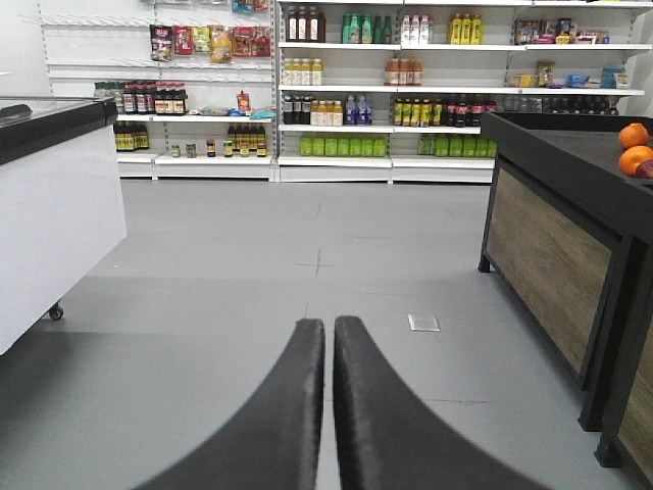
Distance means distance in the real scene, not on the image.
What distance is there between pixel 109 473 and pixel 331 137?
3077 millimetres

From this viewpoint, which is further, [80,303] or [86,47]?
[86,47]

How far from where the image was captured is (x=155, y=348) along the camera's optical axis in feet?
5.858

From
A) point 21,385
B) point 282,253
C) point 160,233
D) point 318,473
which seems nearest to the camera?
point 318,473

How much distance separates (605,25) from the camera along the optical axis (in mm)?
3766

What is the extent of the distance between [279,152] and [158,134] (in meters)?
1.001

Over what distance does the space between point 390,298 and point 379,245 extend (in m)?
0.604

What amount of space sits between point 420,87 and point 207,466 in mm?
3945

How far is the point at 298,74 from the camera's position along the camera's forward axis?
12.200ft

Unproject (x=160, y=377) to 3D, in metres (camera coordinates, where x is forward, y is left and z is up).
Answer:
(1.633, 0.523, -0.480)

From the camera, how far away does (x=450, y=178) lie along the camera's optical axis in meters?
3.879

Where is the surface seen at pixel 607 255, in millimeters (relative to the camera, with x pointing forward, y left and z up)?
(1316, -736, -72)

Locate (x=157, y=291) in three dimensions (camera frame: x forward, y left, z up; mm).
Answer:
(2189, 716, -274)

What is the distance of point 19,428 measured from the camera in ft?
4.654

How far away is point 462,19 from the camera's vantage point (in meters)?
3.701

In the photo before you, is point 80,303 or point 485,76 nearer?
point 80,303

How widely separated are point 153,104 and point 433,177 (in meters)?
2.216

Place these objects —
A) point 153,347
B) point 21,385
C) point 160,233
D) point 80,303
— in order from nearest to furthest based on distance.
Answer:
point 21,385 → point 153,347 → point 80,303 → point 160,233

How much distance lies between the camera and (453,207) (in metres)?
3.358

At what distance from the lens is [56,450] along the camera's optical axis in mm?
1343

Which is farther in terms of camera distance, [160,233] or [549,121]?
[160,233]

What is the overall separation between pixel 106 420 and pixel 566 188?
1.452 m

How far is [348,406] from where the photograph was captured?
8.9 cm
